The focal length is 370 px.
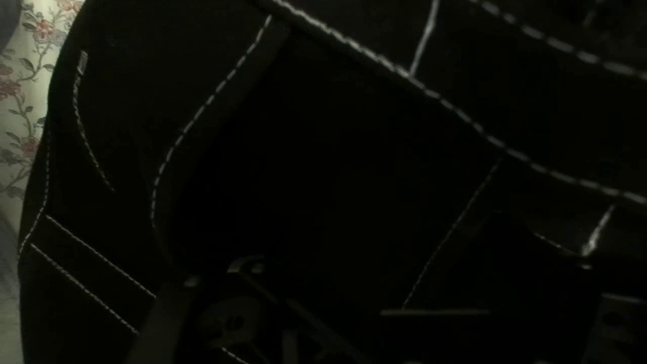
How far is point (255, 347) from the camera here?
0.112 metres

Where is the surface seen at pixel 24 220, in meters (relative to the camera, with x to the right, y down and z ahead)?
(-0.229, 0.027, 0.282)

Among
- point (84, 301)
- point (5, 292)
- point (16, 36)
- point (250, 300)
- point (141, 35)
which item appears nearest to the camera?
point (250, 300)

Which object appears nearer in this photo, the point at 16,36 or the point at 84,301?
the point at 84,301

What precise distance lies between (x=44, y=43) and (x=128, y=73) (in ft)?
0.672

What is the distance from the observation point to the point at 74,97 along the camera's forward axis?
17.5 centimetres

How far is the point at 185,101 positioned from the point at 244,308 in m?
0.076

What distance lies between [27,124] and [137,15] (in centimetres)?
23.6

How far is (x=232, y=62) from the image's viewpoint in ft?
0.412

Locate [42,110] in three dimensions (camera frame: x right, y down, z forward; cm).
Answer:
(-23.2, -6.0, 30.3)

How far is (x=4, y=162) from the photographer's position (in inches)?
12.21

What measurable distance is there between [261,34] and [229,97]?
2.4 cm

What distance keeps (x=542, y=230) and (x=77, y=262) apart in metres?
0.283

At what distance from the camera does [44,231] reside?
0.272 meters

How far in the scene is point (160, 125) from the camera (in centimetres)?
14.1

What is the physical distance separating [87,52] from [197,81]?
0.069 meters

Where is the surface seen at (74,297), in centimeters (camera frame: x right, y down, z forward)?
(-17.2, 7.6, 25.3)

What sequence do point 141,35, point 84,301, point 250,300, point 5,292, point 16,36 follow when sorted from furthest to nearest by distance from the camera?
point 5,292
point 16,36
point 84,301
point 141,35
point 250,300

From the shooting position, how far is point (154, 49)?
5.56 inches

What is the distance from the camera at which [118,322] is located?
0.797 feet

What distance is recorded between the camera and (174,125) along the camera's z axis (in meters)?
0.136

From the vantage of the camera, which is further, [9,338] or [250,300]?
[9,338]

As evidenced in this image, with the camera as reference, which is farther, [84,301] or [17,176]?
[17,176]
